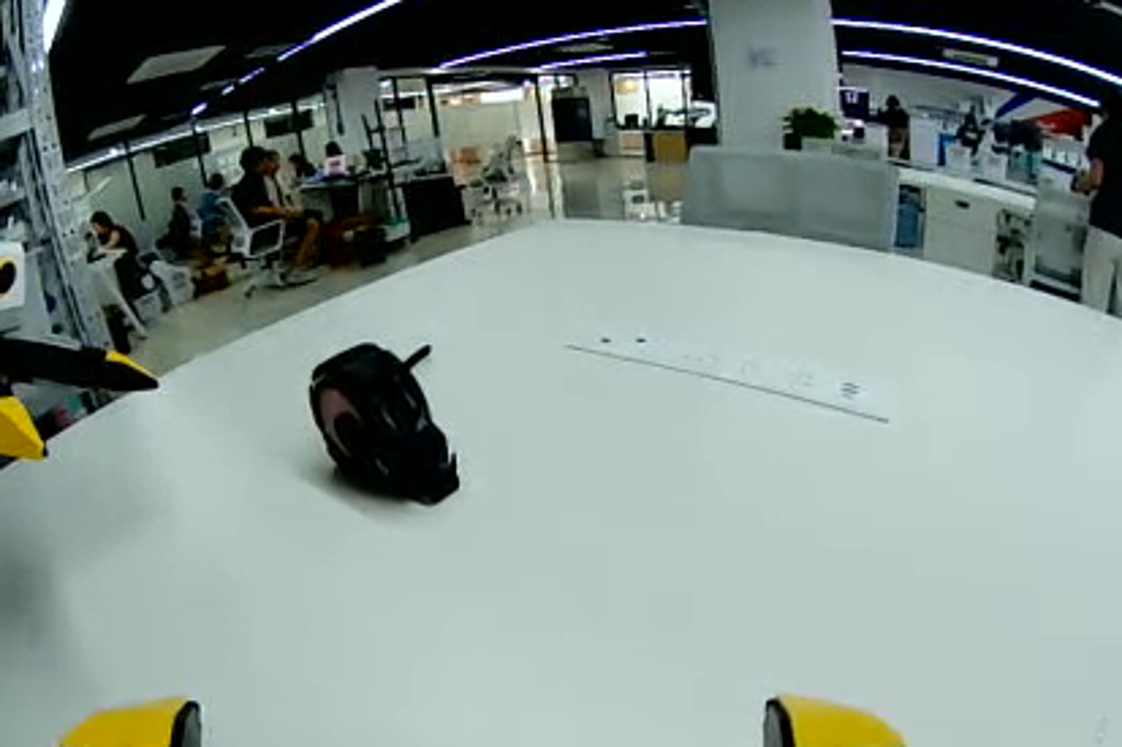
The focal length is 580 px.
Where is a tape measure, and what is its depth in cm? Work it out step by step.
Location: (384, 425)
Endpoints: (362, 343), (398, 499)
Size in pixels = sqrt((398 - 362)**2 + (499 - 343)**2) = 160 px
Real size ~ 10.0 cm
Depth = focal length * real size / size in pixels = 580 * 10.0 / 160 = 36.2 cm
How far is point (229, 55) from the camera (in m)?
4.321
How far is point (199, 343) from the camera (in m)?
3.356
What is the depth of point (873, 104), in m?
4.334
